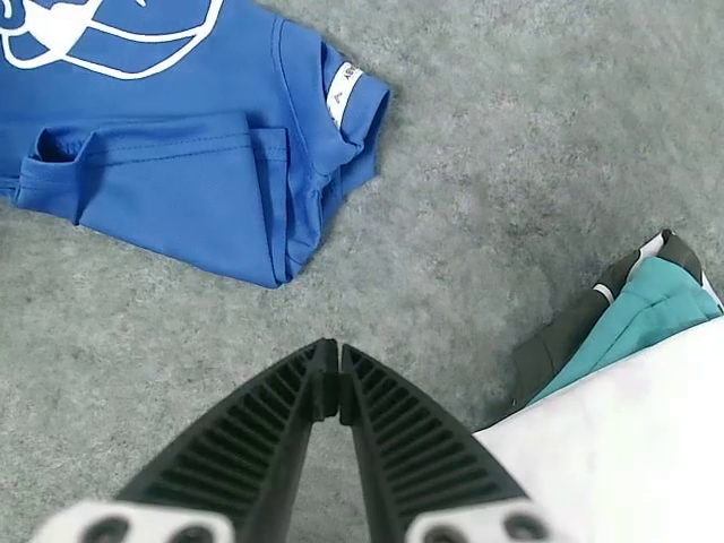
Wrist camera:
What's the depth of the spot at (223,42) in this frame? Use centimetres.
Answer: Its depth is about 26.5 centimetres.
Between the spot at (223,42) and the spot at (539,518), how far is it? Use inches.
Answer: 10.4 inches or so.
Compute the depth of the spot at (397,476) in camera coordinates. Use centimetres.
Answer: Estimated at 8.8 centimetres.
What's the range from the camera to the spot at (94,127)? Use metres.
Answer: Approximately 0.259 metres.
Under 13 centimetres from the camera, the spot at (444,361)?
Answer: Nope.
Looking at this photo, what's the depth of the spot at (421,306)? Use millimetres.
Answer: It's 291 millimetres away.
